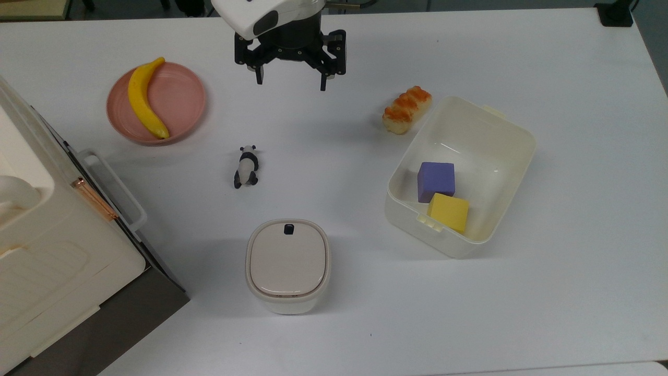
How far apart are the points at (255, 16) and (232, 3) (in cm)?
3.0
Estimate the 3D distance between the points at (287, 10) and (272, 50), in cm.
11.3
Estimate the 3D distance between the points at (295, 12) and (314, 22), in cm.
5.0
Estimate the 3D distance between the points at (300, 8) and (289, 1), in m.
0.020
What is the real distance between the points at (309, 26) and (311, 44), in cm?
5.1
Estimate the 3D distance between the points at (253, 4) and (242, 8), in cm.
1.2
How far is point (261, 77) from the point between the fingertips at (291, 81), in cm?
4.5
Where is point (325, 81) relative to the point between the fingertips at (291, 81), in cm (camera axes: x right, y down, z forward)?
5.1, 0.4, -1.9
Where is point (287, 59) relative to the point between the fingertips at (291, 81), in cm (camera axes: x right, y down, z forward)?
0.0, -1.6, -6.3
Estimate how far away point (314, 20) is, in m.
0.543
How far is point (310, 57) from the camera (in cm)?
61.0
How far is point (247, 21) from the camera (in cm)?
48.0
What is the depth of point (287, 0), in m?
0.484
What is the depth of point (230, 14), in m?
0.484
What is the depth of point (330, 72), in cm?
65.3
